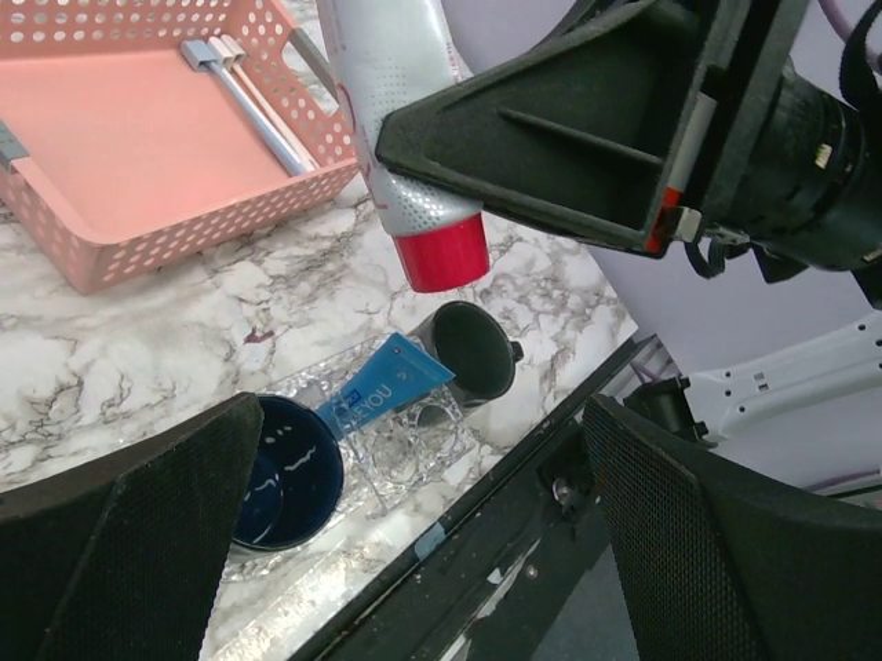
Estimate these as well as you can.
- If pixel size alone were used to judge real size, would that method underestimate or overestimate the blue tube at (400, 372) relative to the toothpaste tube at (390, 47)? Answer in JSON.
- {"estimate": "underestimate"}
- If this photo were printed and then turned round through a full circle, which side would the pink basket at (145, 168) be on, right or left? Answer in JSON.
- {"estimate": "left"}
